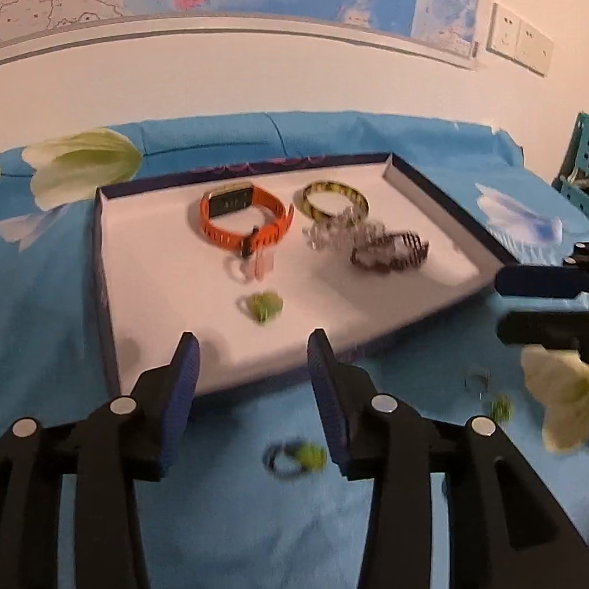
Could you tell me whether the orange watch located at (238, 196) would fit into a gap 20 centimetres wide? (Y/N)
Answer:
Y
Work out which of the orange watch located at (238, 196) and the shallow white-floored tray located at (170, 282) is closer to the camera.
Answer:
shallow white-floored tray
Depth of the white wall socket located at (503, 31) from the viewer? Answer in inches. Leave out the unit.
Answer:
13.9
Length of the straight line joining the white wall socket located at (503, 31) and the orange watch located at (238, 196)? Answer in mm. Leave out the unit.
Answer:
536
